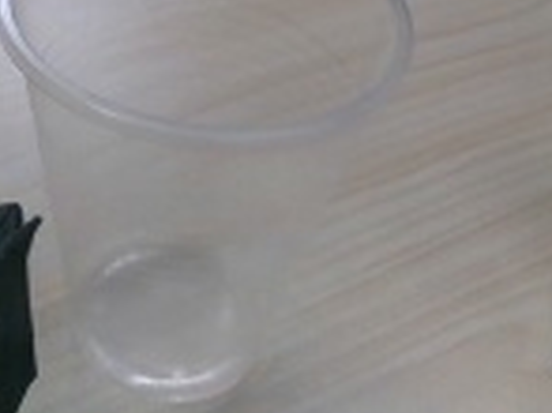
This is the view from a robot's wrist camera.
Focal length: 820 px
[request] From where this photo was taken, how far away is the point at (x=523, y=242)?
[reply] 10 inches
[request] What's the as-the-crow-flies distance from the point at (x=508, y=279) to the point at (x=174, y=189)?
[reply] 5 inches
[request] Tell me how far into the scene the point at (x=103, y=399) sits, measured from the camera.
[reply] 7 inches
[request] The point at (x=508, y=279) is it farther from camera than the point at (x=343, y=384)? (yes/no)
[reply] Yes
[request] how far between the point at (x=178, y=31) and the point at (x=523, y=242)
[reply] 5 inches
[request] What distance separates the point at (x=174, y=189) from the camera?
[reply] 5 inches
